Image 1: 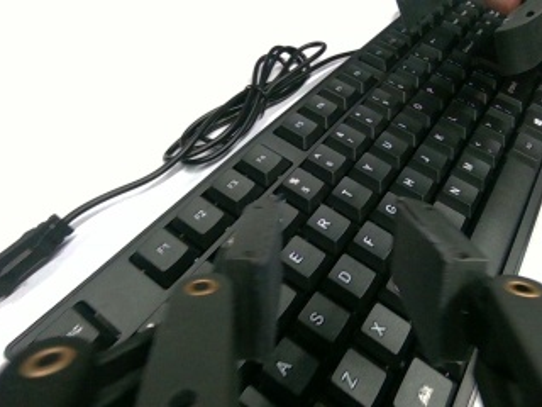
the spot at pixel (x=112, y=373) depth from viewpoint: 6.4 centimeters
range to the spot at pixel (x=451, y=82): 20.7 centimeters
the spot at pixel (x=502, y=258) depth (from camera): 14.0 centimeters
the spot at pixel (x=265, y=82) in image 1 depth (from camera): 22.0 centimeters
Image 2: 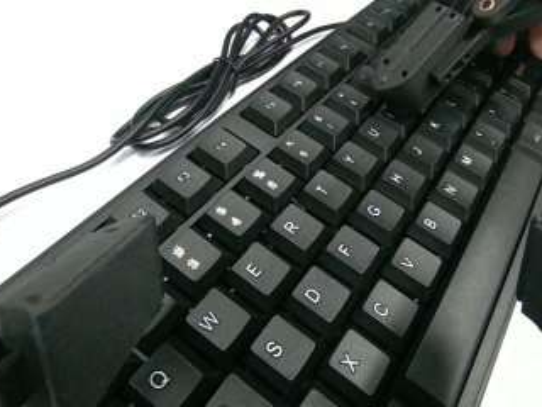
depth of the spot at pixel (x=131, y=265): 7.6 centimeters
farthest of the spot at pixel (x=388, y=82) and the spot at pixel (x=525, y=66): The spot at pixel (x=525, y=66)
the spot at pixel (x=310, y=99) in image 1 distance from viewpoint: 19.0 centimeters
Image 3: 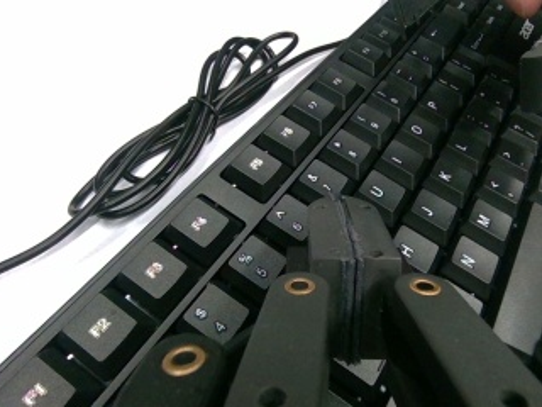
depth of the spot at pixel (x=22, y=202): 14.3 centimeters
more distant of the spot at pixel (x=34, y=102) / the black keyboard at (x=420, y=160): The spot at pixel (x=34, y=102)
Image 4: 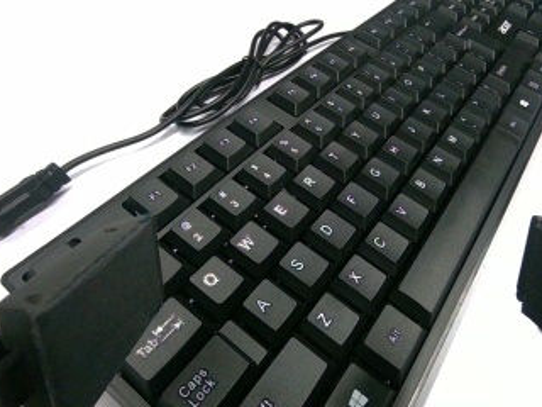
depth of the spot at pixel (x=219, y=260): 13.1 centimeters
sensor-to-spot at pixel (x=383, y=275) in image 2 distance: 11.5 centimeters
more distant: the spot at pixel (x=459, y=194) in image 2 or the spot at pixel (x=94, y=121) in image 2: The spot at pixel (x=94, y=121) in image 2
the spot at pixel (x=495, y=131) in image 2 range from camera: 15.4 centimeters
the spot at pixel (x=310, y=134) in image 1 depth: 17.4 centimeters
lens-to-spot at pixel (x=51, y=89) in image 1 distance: 22.4 centimeters
